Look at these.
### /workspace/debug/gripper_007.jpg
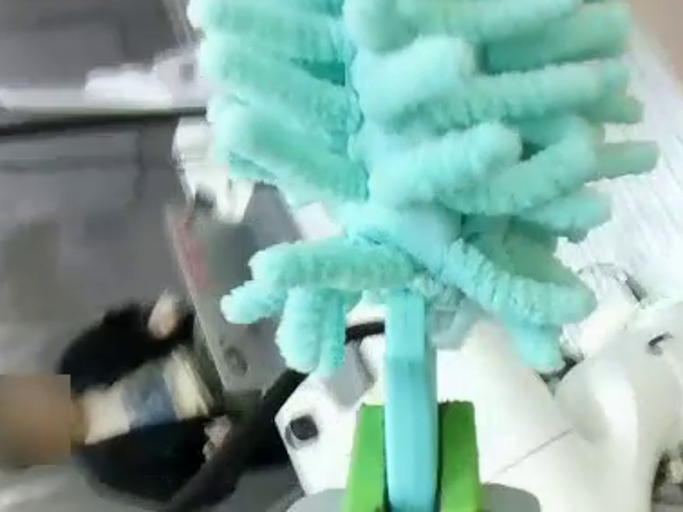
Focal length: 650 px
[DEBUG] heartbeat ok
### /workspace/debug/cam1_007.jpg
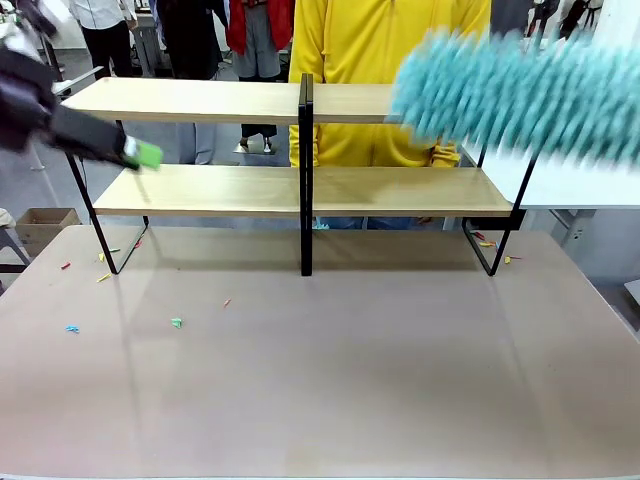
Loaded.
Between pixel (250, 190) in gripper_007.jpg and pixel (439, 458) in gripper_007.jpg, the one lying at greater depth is pixel (250, 190) in gripper_007.jpg.
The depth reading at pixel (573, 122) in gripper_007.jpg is 110 mm.
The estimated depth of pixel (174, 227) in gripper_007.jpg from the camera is 1125 mm.
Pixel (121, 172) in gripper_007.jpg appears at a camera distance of 3470 mm.
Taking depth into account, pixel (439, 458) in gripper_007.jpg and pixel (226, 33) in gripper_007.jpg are 89 mm apart.
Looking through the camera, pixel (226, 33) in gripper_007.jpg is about 114 mm away.
